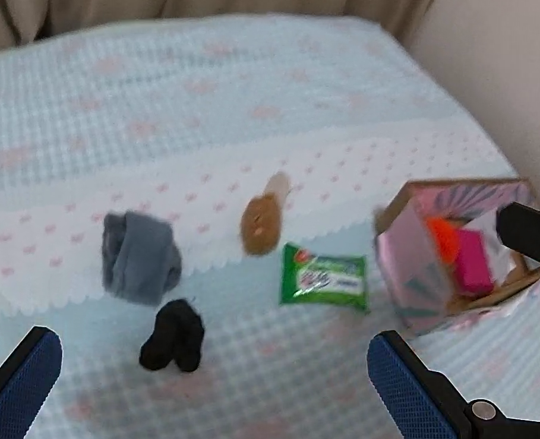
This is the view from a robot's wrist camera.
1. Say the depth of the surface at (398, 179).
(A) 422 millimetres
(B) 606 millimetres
(B)
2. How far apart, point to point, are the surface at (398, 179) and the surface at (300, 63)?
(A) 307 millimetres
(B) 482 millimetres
(A)
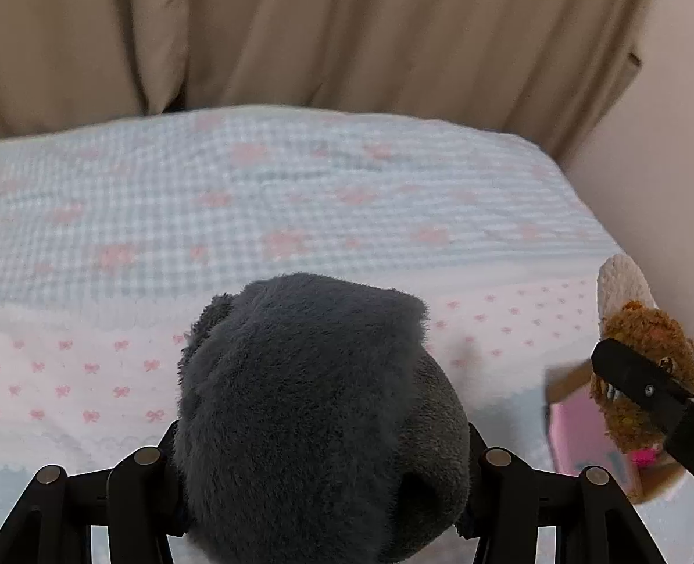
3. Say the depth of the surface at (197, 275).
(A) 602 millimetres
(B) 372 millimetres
(B)
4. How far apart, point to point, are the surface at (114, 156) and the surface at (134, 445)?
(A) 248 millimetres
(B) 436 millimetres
(B)
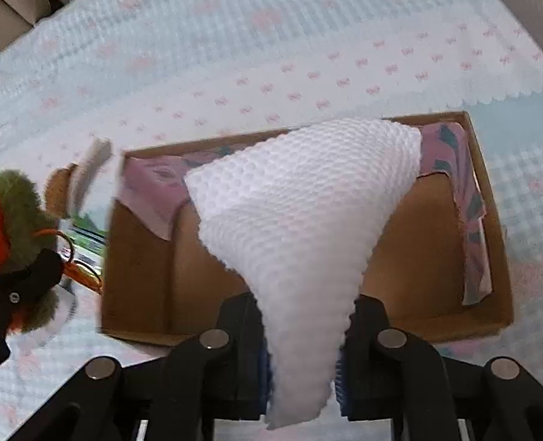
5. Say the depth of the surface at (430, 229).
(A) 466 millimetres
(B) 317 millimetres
(B)
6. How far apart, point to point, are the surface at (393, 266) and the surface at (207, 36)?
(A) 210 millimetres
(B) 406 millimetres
(B)
